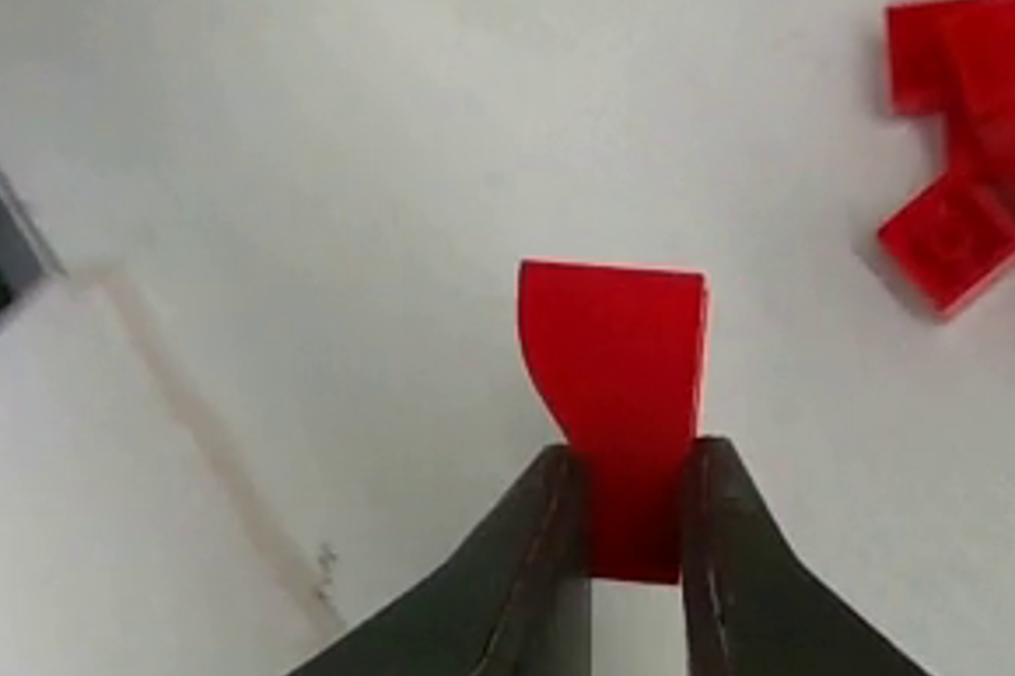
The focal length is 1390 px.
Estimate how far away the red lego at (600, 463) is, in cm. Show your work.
Real size ≈ 3.2 cm
Edge pixels: (593, 574), (615, 267)
Apparent size = sqrt((615 - 593)^2 + (574 - 267)^2) = 308 px
Distance = focal length * real size / apparent size = 1390 * 3.2 / 308 = 14.4 cm
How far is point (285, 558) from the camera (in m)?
0.226
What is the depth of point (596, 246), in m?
0.226
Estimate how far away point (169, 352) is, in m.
0.240
